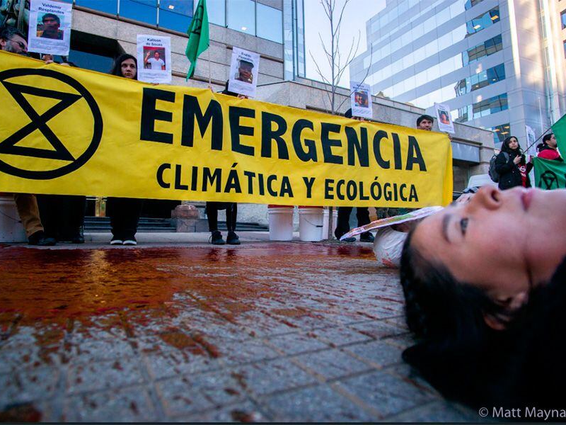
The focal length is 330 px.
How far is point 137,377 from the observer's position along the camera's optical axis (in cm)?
78

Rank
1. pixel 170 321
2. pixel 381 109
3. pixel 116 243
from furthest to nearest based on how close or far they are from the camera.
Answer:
pixel 381 109 → pixel 116 243 → pixel 170 321

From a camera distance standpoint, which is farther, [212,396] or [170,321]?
[170,321]

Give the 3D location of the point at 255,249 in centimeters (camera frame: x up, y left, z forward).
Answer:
(-48, 36, 427)

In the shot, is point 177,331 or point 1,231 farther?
point 1,231

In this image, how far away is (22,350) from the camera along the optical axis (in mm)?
911

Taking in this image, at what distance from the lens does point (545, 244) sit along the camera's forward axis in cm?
88

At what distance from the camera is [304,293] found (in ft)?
5.82

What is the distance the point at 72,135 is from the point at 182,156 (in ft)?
3.91

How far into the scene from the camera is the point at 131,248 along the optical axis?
12.6 feet

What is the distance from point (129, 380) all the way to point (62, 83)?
3908 millimetres

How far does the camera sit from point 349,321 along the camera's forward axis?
50.7 inches

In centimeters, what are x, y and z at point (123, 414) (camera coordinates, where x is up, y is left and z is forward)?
(-39, 31, 64)

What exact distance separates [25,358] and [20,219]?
4110 millimetres

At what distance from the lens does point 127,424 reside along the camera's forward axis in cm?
61

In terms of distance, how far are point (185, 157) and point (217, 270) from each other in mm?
2126

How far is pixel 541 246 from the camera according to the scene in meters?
0.88

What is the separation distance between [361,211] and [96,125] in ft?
13.7

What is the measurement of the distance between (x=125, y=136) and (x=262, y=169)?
1737mm

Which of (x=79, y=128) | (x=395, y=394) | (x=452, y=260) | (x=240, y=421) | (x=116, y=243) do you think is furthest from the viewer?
(x=116, y=243)

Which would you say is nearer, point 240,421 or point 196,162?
point 240,421

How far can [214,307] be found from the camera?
1434mm

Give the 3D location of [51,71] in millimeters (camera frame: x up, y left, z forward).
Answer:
(1527, 2509, 3525)
